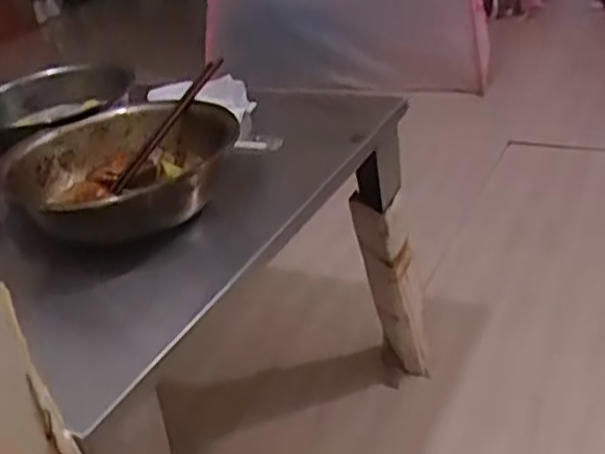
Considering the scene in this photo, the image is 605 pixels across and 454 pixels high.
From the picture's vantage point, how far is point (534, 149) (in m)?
1.570

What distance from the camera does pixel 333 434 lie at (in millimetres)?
1069

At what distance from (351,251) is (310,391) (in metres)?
0.241

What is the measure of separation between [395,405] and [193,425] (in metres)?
0.340

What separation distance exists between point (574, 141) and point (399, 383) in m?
0.724

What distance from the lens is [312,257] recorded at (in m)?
1.289

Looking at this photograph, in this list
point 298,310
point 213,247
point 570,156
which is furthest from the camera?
point 570,156

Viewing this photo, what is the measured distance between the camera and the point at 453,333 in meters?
1.144

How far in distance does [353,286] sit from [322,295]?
58 mm

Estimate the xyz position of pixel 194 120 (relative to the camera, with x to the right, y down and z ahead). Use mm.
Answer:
(-125, -123, 854)

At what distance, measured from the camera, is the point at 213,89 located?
97.7 centimetres

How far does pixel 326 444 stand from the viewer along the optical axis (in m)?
1.064

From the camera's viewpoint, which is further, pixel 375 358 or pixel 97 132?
pixel 375 358

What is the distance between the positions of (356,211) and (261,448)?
1.164 ft

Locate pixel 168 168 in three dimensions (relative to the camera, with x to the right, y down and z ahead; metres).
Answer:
(-0.154, -0.067, 0.848)

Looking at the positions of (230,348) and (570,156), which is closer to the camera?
(230,348)

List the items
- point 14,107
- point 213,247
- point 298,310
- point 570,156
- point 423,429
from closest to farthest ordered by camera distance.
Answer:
point 213,247
point 14,107
point 423,429
point 298,310
point 570,156

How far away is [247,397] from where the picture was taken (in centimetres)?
119.1

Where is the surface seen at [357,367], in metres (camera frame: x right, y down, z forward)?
(0.088, 0.222, 1.175)

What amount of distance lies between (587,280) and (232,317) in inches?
23.35

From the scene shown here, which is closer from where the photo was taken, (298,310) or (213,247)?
(213,247)

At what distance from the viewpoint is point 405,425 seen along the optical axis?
1099 millimetres

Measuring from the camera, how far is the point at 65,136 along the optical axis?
0.837 m
